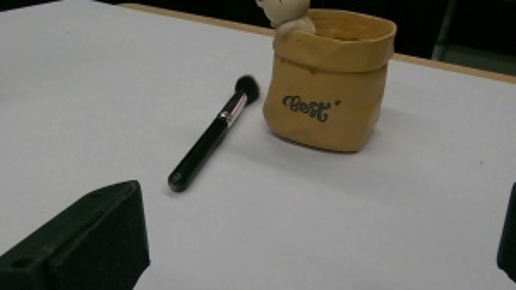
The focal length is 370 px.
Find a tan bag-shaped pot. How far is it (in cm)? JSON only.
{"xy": [326, 84], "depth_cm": 22.7}
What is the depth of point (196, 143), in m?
0.246
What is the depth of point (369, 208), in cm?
21.3
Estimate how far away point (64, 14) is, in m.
0.531
